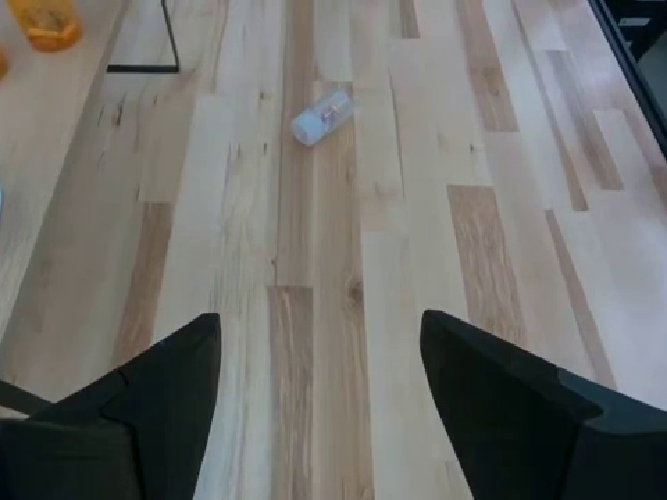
The left/right displacement of the orange bottle located at (x=47, y=20) relative to the tool tip is 16.7 cm left.
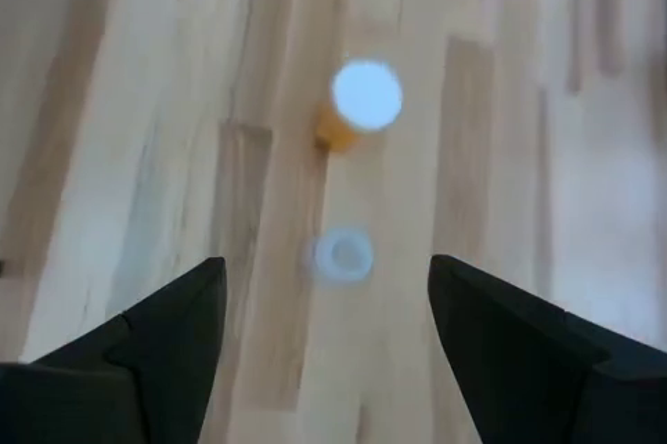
The left/right displacement of the white cap located at (x=367, y=90) relative to the tool tip is 3.9 cm right.
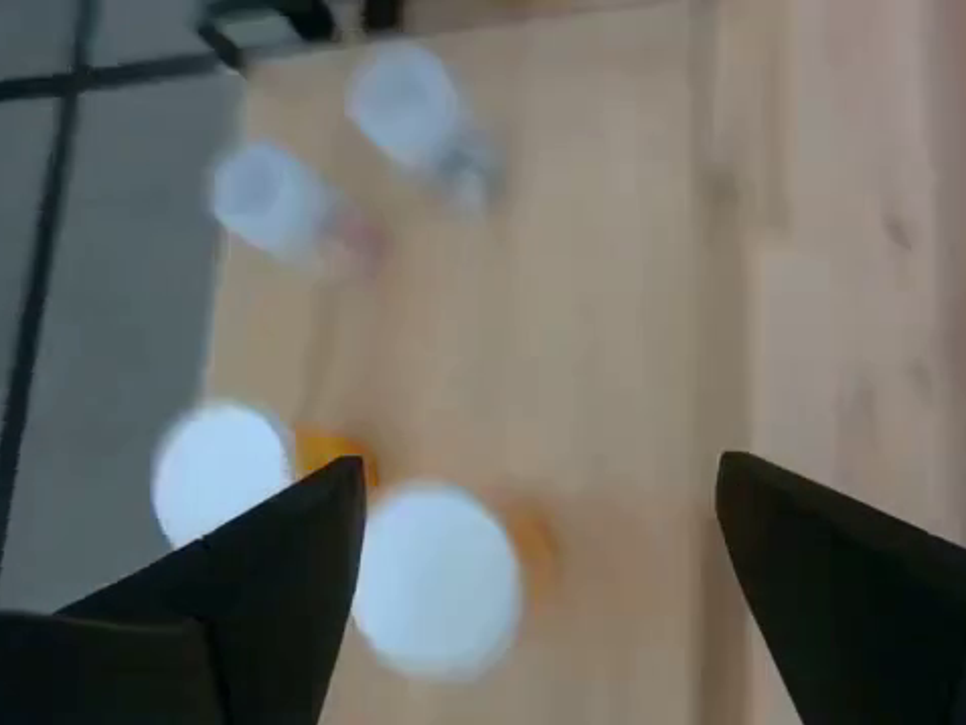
The left/right displacement of the white cap located at (x=223, y=468) relative to the tool tip is 8.2 cm left.
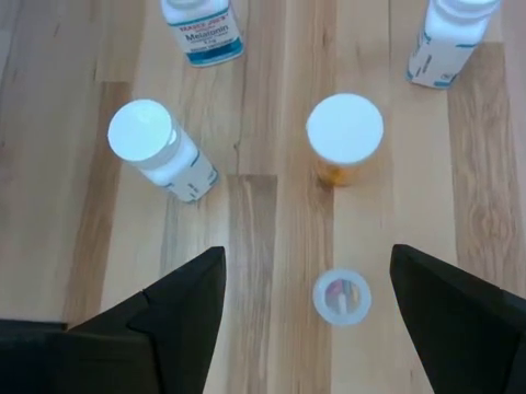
The left/right displacement of the white bottle located at (x=151, y=142) relative to the tool tip is 8.2 cm left.
